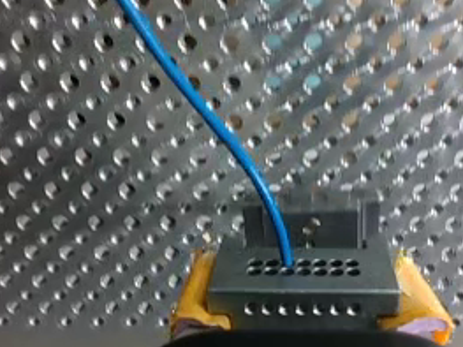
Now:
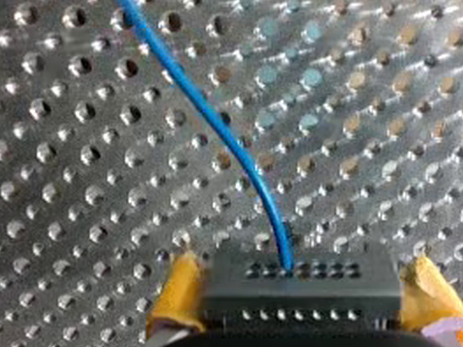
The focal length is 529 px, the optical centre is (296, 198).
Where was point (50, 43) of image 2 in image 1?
[74, 19]
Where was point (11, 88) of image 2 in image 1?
[41, 62]
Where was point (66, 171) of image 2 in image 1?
[94, 135]
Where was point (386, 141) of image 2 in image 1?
[383, 96]
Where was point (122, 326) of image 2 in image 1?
[152, 272]
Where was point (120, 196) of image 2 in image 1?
[144, 156]
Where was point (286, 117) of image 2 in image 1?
[291, 78]
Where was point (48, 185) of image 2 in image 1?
[80, 148]
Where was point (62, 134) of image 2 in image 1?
[89, 102]
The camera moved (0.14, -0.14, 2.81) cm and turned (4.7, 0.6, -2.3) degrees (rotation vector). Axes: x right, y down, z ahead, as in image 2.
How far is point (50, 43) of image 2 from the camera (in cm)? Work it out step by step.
Match in image 1: (74, 19)
Lens distortion: small
Corrected for the turn = (74, 19) rotated by (-4.7, -0.6, 2.3) degrees = (79, 57)
Disparity in x = 79 - 50 = 29 px
Pixels from centre = 79 - 296 = -217 px
Depth = (focal length * move right - pixels from centre * move ahead) / disparity = (529 * 0.14 - (-217) * 2.81) / 29 = (74.06 - (-609.77)) / 29 = 683.83 / 29 = 23.6 cm
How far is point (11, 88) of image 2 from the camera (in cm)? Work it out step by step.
Match in image 1: (41, 62)
Lens distortion: small
Corrected for the turn = (41, 62) rotated by (-4.7, -0.6, 2.3) degrees = (44, 97)
Disparity in x = 44 - 11 = 33 px
Pixels from centre = 44 - 296 = -252 px
Depth = (focal length * move right - pixels from centre * move ahead) / disparity = (529 * 0.14 - (-252) * 2.81) / 33 = (74.06 - (-708.12)) / 33 = 782.18 / 33 = 23.7 cm
